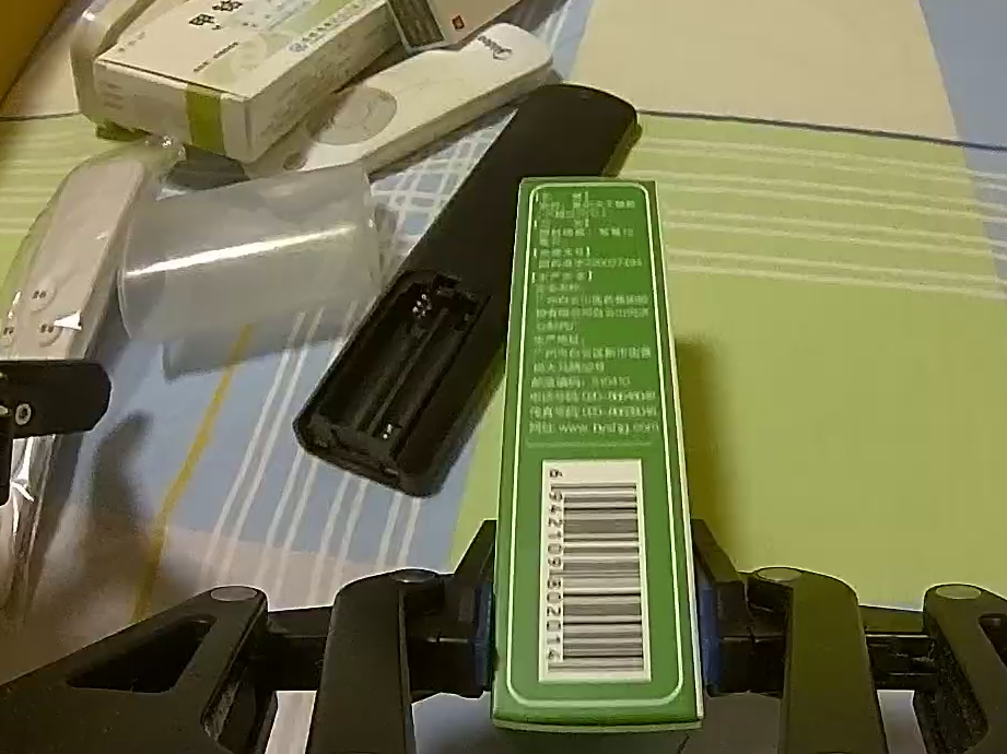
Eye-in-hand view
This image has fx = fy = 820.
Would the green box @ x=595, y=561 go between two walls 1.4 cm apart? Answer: No.
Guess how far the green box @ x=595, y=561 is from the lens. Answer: 10.8 cm.
